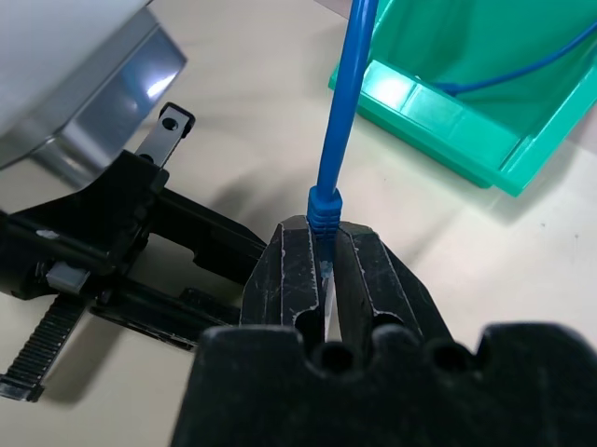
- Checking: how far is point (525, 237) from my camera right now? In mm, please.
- 204 mm
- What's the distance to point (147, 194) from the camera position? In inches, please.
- 5.0 in
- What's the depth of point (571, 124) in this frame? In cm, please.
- 17.7 cm
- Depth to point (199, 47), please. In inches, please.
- 10.0 in
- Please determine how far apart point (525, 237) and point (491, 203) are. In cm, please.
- 2.7 cm
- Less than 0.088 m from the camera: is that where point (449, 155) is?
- No
